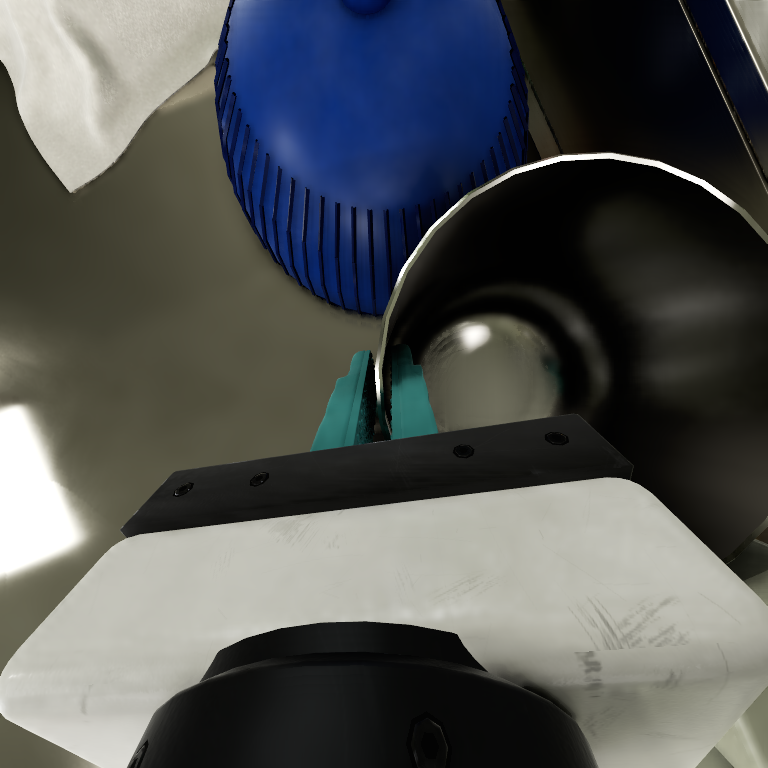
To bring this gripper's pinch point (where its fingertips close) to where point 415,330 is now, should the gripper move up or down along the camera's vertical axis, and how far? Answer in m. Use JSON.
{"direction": "up", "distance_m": 0.038}

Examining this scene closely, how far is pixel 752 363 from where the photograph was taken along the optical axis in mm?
154

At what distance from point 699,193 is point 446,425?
0.721 ft

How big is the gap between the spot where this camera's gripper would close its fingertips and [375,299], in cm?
12.9

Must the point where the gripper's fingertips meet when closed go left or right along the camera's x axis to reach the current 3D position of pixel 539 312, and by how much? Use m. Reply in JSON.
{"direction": "right", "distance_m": 0.145}

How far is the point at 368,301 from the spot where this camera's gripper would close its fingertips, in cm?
13.7

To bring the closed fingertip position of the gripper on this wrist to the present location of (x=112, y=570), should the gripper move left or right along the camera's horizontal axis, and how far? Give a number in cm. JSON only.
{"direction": "left", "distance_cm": 5.2}

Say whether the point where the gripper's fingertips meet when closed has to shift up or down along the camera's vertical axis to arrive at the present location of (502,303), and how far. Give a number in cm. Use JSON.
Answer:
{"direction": "up", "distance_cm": 6.5}

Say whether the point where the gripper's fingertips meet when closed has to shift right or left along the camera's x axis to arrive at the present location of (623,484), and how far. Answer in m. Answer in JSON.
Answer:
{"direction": "right", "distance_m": 0.042}

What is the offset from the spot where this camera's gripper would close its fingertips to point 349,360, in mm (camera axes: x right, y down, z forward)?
(-39, -15, 143)

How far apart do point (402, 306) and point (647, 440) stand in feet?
0.638

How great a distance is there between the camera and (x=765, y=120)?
0.649ft

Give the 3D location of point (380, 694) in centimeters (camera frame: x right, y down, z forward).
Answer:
(0.0, 3.0, 2.8)

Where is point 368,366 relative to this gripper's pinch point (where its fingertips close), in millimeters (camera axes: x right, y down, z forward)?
(-9, 2, -25)

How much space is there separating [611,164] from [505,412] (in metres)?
0.206

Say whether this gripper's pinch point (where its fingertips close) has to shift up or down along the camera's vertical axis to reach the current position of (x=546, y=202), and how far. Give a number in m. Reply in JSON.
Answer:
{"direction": "up", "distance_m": 0.088}

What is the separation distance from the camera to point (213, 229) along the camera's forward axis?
33.2 centimetres

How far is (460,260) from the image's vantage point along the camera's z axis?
8.49 inches

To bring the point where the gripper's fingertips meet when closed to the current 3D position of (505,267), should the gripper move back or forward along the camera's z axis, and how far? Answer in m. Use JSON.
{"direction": "forward", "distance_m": 0.056}

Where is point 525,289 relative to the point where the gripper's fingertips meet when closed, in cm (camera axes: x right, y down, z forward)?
(12.6, -7.2, 7.3)
